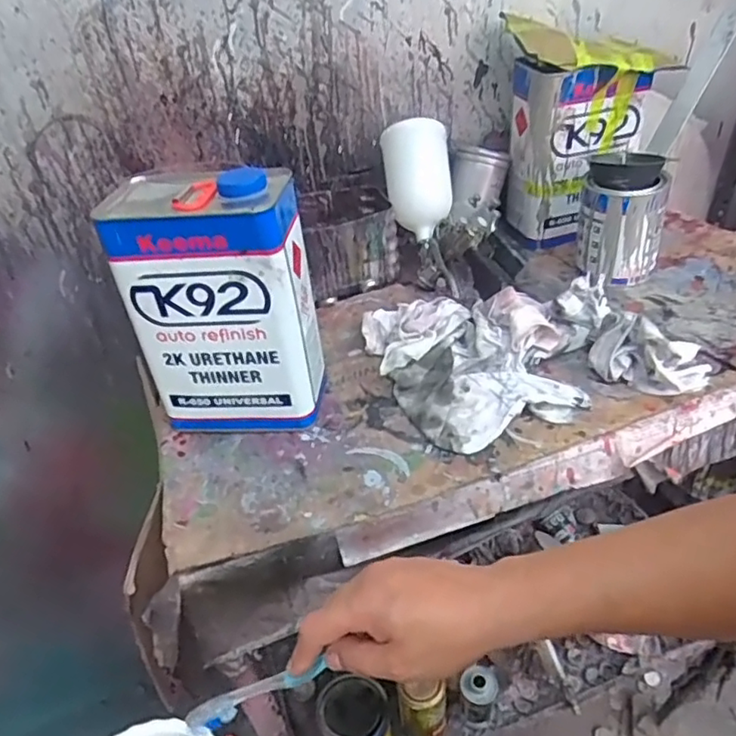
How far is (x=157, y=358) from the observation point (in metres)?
0.60

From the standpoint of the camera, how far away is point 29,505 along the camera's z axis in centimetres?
105.1

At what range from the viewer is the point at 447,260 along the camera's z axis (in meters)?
0.80

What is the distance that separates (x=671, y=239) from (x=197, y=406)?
706 millimetres

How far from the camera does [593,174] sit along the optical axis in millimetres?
724

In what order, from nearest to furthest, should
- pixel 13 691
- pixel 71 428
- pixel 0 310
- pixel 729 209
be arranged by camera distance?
pixel 0 310
pixel 71 428
pixel 729 209
pixel 13 691

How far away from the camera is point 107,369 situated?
3.047 ft

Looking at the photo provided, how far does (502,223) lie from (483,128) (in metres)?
0.14

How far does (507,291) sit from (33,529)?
3.069 ft

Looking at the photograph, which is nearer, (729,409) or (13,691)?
(729,409)

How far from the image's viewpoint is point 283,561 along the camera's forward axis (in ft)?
1.75

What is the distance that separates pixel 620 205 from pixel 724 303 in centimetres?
17.5

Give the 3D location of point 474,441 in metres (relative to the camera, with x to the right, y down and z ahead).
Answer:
(0.104, 0.072, 0.591)

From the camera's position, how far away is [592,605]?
1.235 ft

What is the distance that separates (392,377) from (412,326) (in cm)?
8.1

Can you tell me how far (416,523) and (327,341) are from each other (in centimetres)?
28.8

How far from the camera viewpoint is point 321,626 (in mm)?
396

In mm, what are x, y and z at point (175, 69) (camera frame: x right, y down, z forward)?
(-232, -360, 726)

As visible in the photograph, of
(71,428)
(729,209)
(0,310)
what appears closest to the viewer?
(0,310)

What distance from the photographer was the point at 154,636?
53.4cm

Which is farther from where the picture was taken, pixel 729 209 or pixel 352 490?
pixel 729 209

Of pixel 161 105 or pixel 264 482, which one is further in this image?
pixel 161 105

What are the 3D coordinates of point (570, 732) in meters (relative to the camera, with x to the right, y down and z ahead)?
(0.434, 0.782, 1.291)
